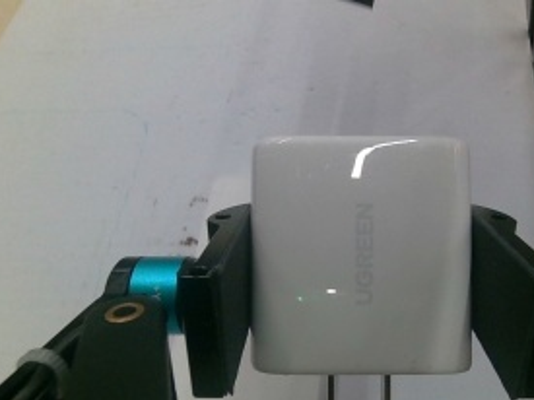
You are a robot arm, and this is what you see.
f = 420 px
(1) Before the grasp: does the white UGREEN charger fit within a 7.6 cm grip aperture? Format: JSON
Solution: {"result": true}
(2) Please tell me the depth of the white UGREEN charger as seen from the camera. (in centimetres) Roughly is fine. Format: JSON
Solution: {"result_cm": 9}
